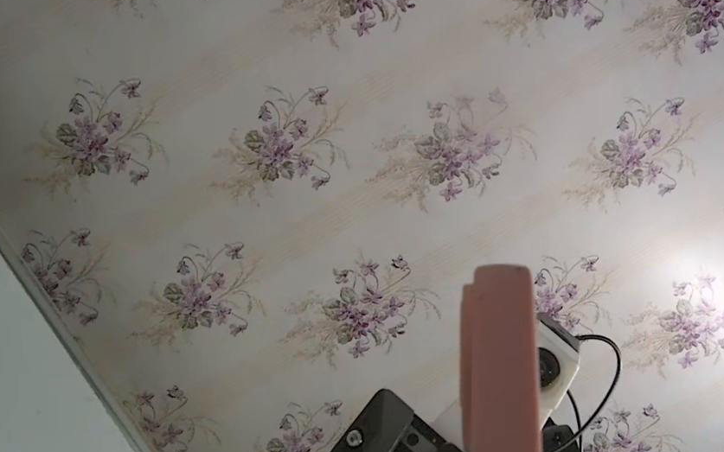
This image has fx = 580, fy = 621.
**Question:** Guess how far the surface at (641, 419) is from the lens. (in centimetres) Return JSON.
**Answer:** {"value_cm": 73}

**Question:** Compute the depth of the surface at (228, 105) in camera coordinates. (in centimetres) Return JSON.
**Answer:** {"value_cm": 77}

**Question:** camera to the surface at (640, 238) distance pls
(in centimetres) Return JSON.
**Answer:** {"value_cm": 70}

**Question:** checking depth order, the surface at (516, 333) or the surface at (461, 115) nearer the camera? Return JSON.
**Answer:** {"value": "surface at (516, 333)"}

**Question:** How far away from the viewer does the surface at (600, 408) sit? (in centimetres) Return JSON.
**Answer:** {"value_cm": 69}

**Question:** What distance is there between the surface at (461, 115) and the surface at (640, 238)? (in centimetres) Return JSON.
**Answer:** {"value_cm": 28}

**Question:** Find the depth of the surface at (24, 120). (in centimetres) Return JSON.
**Answer:** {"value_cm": 82}

